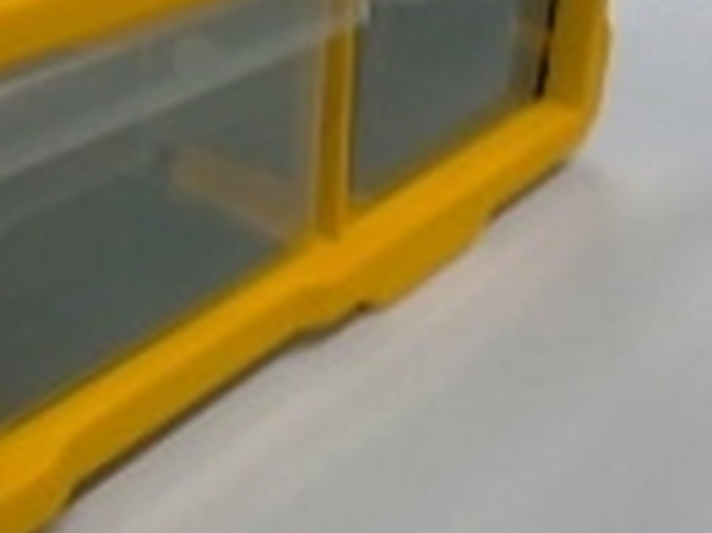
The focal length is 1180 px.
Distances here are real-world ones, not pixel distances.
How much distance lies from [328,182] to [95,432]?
0.09 meters

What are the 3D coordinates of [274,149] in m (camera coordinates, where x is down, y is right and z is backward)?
(-0.029, -0.020, -0.292)

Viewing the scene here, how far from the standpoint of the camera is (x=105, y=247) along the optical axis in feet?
0.84

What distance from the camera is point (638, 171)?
423 millimetres

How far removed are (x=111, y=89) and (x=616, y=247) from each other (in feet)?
0.67

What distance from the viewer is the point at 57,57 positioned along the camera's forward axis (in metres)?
0.22

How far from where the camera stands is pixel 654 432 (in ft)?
0.99

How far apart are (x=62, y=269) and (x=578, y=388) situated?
14.2 centimetres

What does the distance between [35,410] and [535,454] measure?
0.394 feet

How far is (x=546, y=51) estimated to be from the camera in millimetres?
396

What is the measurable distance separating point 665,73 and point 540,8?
145 mm

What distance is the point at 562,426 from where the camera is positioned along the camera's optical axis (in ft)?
0.99

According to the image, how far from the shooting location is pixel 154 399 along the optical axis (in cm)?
27.6

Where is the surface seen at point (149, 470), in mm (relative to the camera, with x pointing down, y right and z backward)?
(48, -48, -282)

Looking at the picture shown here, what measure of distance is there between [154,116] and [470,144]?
14.5cm

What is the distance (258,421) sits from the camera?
0.980 ft

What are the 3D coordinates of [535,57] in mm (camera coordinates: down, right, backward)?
(-70, 61, -391)

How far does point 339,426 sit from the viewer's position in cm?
29.9
